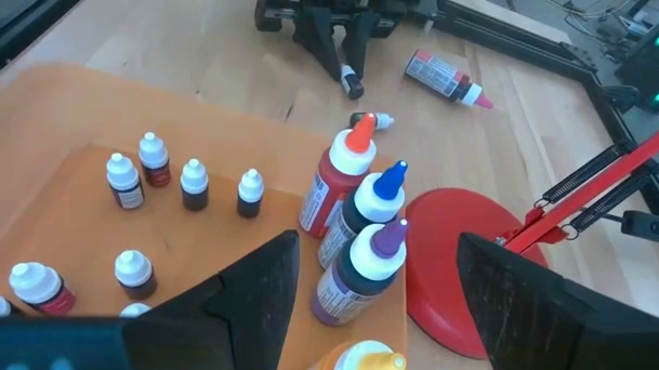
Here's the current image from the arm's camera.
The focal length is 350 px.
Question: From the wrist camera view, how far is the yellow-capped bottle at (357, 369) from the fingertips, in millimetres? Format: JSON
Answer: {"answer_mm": 64}

